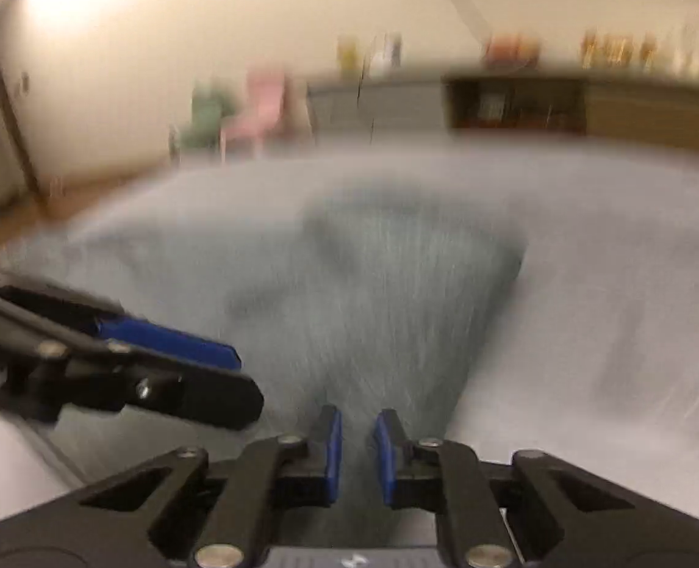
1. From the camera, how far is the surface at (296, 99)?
2.284 m
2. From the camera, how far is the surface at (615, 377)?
0.275 m
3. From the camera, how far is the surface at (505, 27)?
1.561 m
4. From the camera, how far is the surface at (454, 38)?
1.704 m
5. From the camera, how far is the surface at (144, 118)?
2.872 m
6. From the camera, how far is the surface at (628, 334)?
0.306 m
